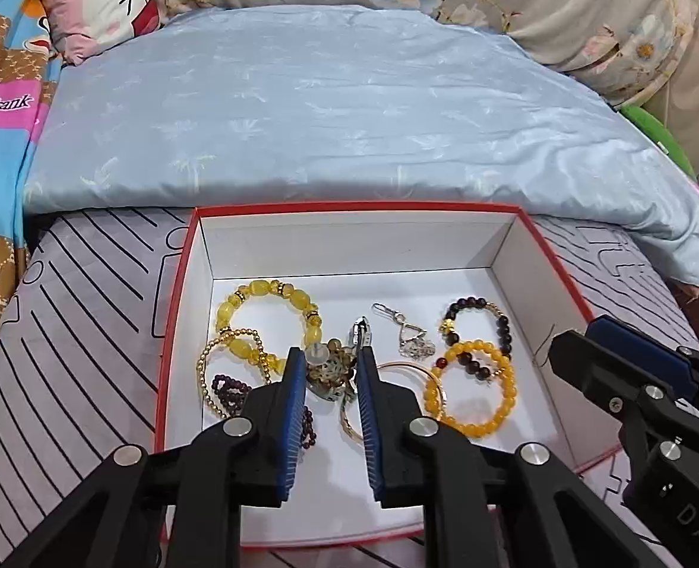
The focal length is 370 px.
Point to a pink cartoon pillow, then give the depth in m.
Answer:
[98,8], 0.445 m

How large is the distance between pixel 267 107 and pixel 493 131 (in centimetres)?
27.9

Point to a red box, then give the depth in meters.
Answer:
[178,304], 0.164 meters

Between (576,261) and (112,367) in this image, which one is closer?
(112,367)

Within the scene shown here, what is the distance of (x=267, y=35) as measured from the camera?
0.601 m

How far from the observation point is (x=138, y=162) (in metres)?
0.273

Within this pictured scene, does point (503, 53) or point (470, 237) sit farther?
point (503, 53)

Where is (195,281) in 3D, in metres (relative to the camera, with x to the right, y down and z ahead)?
(-0.089, -0.001, 0.198)

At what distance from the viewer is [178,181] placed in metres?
0.267

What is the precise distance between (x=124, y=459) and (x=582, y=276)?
0.365m

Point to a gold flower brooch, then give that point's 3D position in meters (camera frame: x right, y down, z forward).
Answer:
(326, 373), at (-0.008, 0.033, 0.131)

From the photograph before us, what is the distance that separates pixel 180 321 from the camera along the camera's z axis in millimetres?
165

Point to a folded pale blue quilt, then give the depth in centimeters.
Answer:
(329, 114), 36.9 centimeters

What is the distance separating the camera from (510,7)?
30.48 inches

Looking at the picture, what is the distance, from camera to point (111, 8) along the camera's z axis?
47.5 cm

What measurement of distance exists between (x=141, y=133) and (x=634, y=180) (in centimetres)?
67.5

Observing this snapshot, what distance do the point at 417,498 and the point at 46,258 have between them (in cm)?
32.6

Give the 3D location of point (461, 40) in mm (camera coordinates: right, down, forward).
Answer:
(297, -616, 751)

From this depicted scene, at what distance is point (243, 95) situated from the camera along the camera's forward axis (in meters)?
0.379

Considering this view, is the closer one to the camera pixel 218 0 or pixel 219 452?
pixel 219 452

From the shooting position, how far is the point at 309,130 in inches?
13.33
